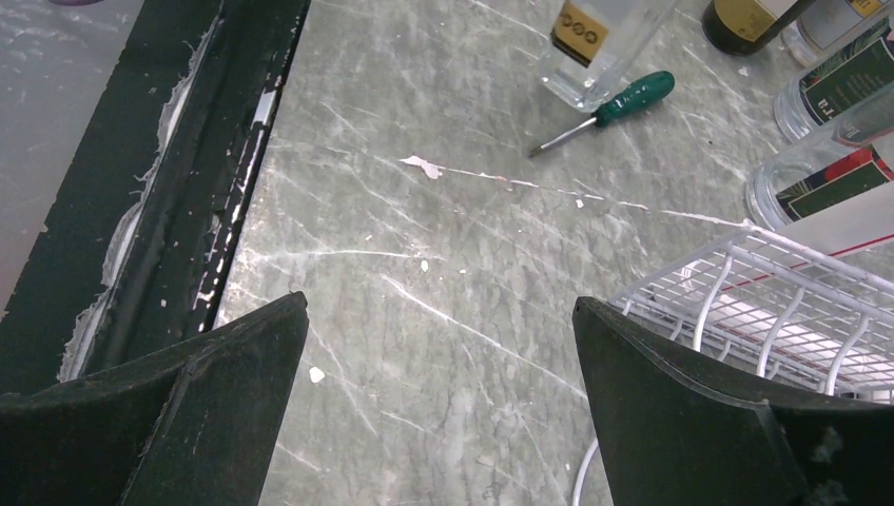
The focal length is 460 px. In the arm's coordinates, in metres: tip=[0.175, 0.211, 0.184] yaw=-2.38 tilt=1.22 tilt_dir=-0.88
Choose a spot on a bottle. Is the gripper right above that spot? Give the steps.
Bottle: at (603, 28)
Where the gripper would land: (401, 364)
Offset right in the picture ≈ 0.121 m
Offset up in the picture ≈ 0.215 m
Picture right, in the arm's axes = (cos(yaw), sin(yaw)) = (cos(-2.38), sin(-2.38)) = (-0.724, -0.690)
Picture up, in the arm's axes = (-sin(yaw), cos(yaw)) = (0.690, -0.724)
Move = offset right * picture right + offset up * picture up = 0.121 * (-0.724, -0.690) + 0.215 * (0.690, -0.724) = (0.061, -0.239) m
New position = tip + move = (0.175, 0.211) + (0.061, -0.239) = (0.236, -0.028) m
Distance to move = sqrt(0.061^2 + (-0.239)^2) = 0.247 m
Lined up (within 0.02 m)? 0.247 >= 0.02, so no
